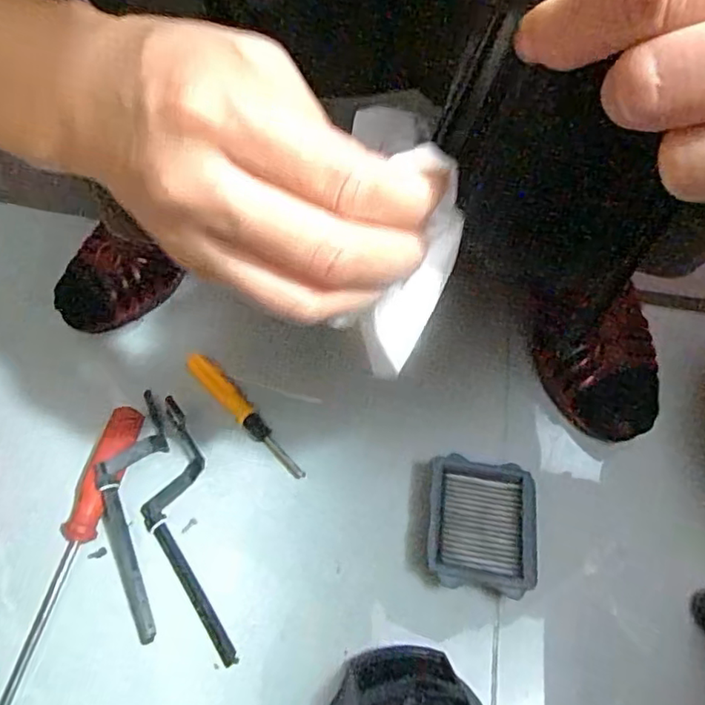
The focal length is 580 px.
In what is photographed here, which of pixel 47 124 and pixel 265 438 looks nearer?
pixel 47 124

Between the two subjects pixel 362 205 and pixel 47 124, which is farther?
pixel 47 124

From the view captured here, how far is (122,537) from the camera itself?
39.5 centimetres

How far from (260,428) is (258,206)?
0.313m

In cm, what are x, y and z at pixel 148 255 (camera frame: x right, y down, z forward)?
(-17.5, -8.3, 48.9)

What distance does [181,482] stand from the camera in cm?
42.8

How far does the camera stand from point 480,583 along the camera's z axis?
38.5 centimetres

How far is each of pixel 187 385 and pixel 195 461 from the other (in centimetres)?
6.9

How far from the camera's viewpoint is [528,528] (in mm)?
397

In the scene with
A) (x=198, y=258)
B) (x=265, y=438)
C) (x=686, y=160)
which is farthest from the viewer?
(x=265, y=438)

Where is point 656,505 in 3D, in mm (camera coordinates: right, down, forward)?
(290, 146, 572)

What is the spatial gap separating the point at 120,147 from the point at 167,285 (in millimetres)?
349

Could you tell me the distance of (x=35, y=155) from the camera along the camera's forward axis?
0.667 feet

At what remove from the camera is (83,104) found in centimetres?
17.9

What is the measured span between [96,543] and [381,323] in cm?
31.3

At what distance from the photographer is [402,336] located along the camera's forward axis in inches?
8.03

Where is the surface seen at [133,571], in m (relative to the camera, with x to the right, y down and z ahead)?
(-0.146, 0.145, 0.386)

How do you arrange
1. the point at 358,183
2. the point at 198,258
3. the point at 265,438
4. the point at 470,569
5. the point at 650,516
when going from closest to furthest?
1. the point at 358,183
2. the point at 198,258
3. the point at 470,569
4. the point at 265,438
5. the point at 650,516

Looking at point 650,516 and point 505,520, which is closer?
point 505,520

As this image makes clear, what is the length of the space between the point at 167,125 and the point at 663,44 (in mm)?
115

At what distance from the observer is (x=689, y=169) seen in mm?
125

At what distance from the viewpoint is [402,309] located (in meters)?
0.199

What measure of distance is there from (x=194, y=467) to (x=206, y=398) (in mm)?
59
